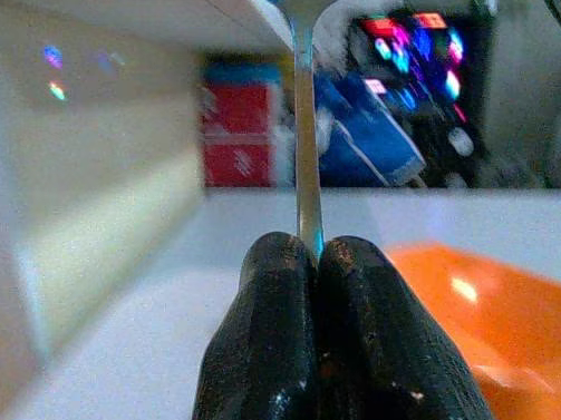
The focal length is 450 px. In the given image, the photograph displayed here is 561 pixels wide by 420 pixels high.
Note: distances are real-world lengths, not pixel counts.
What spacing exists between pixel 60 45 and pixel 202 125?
0.461 metres

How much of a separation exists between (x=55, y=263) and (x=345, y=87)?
0.688 metres

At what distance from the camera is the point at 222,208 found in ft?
2.535

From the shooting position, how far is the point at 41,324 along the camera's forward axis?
1.310ft

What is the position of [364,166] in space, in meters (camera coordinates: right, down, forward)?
(0.169, -0.088, 0.915)

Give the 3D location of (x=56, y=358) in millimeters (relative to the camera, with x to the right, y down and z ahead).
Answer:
(-209, 139, 416)

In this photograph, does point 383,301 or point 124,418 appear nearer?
point 383,301

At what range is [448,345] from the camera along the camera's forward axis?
6.5cm

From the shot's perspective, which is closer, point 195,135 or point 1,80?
point 1,80

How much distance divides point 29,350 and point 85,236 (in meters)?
0.126

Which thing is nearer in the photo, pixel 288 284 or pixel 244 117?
pixel 288 284

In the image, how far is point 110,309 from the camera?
423 mm

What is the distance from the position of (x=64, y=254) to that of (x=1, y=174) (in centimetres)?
10.7

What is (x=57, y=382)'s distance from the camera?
1.069 ft

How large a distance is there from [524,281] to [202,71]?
2.346 feet

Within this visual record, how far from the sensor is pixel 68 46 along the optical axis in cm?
43.2

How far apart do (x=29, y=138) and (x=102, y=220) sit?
0.487 feet

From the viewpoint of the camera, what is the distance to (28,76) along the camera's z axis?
378mm

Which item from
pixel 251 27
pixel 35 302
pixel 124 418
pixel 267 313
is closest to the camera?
pixel 267 313

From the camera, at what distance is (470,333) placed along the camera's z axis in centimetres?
34.5

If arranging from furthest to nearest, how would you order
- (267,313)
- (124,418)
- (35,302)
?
1. (35,302)
2. (124,418)
3. (267,313)

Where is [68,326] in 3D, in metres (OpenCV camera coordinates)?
(-0.208, 0.115, 0.438)

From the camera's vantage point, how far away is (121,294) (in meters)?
0.451
